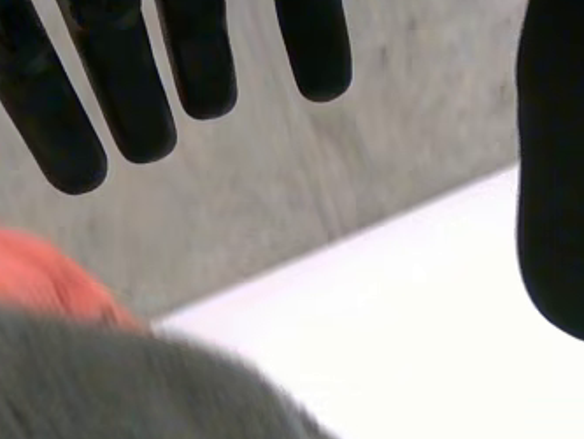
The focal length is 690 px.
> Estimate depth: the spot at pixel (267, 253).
About 64.6 cm
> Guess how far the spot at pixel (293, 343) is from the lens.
About 45.8 cm
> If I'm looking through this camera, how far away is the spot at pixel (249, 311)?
About 55.4 cm
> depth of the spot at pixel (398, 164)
About 67.4 cm
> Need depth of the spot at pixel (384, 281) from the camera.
About 50.8 cm
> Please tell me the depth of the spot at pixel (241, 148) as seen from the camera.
About 62.7 cm
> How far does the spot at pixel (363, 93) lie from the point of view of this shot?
About 65.5 cm
